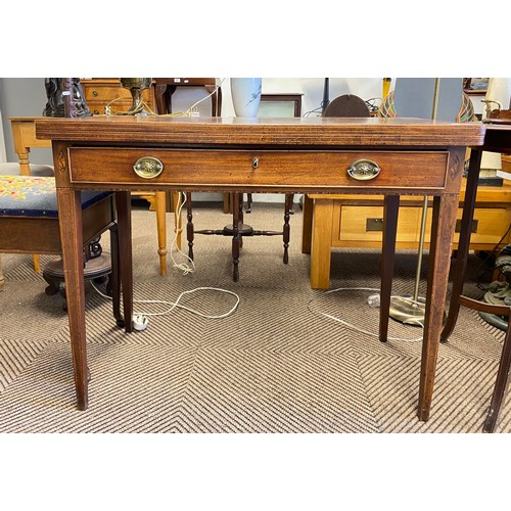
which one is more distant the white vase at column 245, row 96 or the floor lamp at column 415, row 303 the floor lamp
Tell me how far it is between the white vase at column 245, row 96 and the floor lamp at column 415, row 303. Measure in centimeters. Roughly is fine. Best guess: 85 centimeters.
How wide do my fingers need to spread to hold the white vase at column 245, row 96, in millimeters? It's about 77 millimeters across.
